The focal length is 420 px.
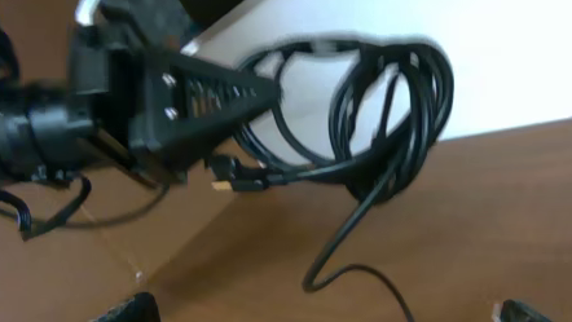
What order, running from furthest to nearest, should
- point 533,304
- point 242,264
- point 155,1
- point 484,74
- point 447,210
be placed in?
point 242,264
point 484,74
point 447,210
point 533,304
point 155,1

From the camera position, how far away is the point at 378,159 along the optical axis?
21.5 centimetres

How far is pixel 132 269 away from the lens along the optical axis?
3.187 ft

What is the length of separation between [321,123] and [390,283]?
497 millimetres

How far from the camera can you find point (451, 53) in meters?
0.630

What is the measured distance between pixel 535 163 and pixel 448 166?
0.141 meters

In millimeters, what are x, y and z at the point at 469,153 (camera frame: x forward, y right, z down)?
(641, 292, -12)

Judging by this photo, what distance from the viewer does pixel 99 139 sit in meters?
0.224

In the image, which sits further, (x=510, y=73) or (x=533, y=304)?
(x=510, y=73)

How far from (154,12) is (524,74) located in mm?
518

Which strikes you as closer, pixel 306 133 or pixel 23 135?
pixel 23 135

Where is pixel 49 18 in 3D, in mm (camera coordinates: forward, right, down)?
(921, -483, -294)

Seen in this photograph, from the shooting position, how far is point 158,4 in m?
0.288

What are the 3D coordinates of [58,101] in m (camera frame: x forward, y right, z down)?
(0.239, -0.121, -0.032)

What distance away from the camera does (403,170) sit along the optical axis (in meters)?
0.209

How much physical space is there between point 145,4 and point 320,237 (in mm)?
493

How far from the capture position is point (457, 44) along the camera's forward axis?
2.018 ft

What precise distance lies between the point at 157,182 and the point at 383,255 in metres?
0.360

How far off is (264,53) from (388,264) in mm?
356

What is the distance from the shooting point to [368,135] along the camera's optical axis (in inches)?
33.61

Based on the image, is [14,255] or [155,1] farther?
[14,255]

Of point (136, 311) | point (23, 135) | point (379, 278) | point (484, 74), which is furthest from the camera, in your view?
point (484, 74)

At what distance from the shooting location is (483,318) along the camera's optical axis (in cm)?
37.5
